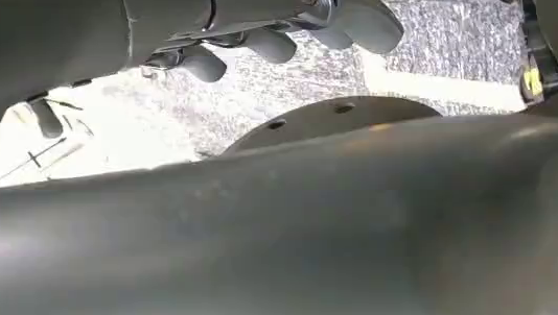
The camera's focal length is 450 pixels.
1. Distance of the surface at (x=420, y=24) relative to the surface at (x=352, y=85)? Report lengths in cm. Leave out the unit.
21.7
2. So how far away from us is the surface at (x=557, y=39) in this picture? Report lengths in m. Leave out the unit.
0.315
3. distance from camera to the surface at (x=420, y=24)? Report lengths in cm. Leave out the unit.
74.1
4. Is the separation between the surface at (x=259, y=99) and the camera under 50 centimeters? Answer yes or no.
no
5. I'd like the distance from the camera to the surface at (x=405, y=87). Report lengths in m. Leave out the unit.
0.845
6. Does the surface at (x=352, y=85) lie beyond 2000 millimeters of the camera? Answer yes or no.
no
